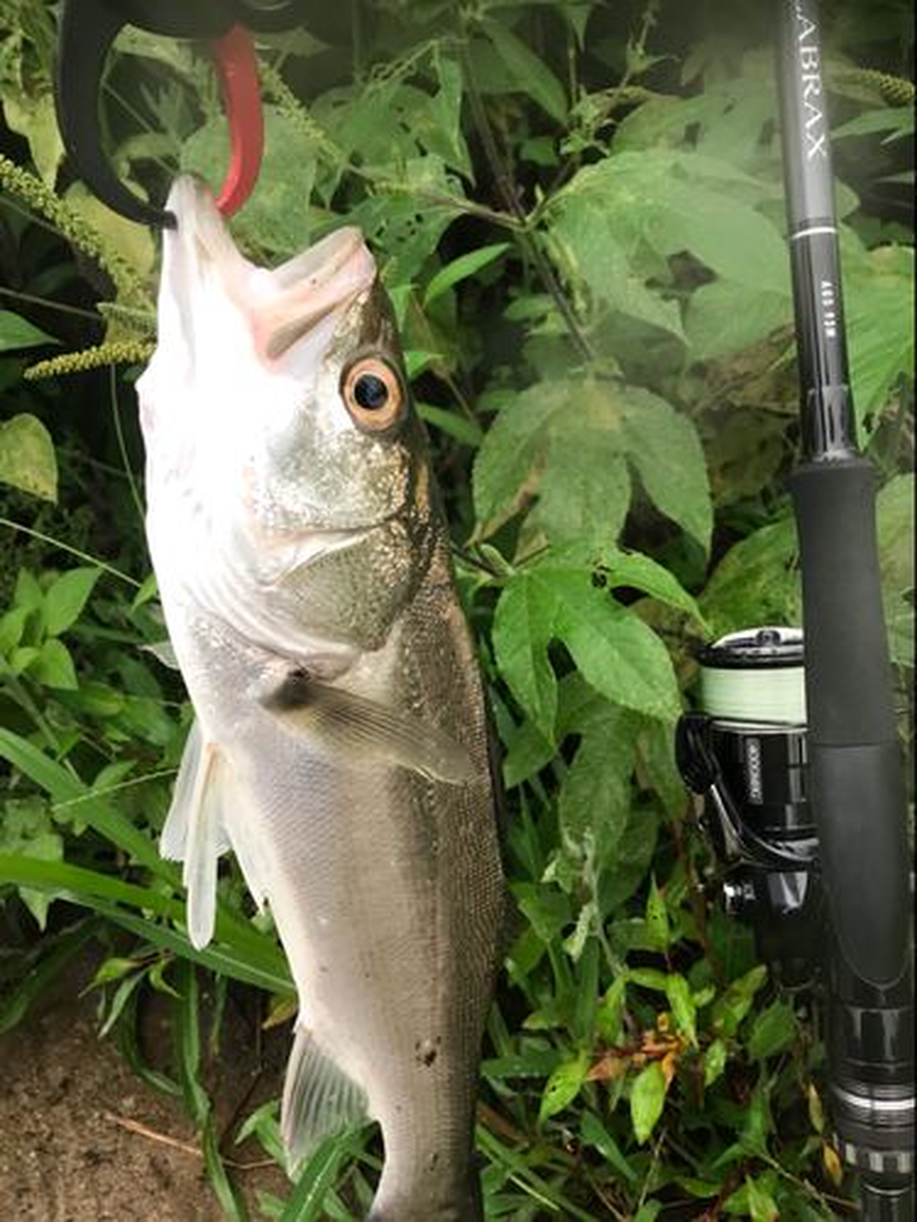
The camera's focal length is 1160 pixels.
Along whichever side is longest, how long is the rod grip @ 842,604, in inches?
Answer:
3.4 inches.
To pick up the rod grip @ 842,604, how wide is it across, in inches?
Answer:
0.9 inches.
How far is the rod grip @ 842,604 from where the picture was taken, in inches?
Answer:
13.7 inches.
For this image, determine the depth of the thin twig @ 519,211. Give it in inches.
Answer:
18.2 inches.
